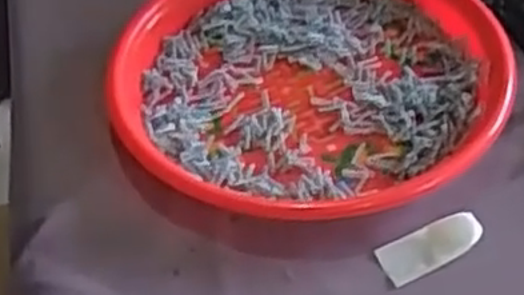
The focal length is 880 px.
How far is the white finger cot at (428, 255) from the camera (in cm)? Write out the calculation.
Edge pixels: (382, 271), (481, 224)
Actual size ~ 5.8 cm
Size in pixels = sqrt((481 - 382)**2 + (271 - 224)**2) = 110 px
Depth = focal length * actual size / size in pixels = 880 * 5.8 / 110 = 46.4 cm
